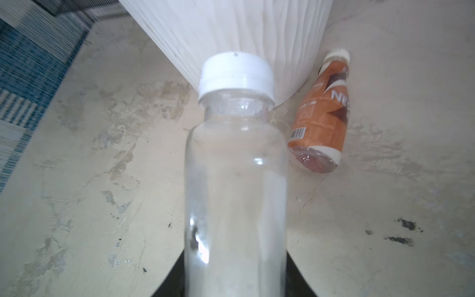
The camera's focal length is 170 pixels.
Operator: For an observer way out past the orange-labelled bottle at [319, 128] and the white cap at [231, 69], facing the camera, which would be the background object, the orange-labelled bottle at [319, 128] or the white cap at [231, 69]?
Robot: the white cap
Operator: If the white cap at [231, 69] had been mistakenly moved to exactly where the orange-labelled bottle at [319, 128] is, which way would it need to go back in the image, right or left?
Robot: left
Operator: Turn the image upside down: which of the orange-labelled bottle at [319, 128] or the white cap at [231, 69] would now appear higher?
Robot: the orange-labelled bottle
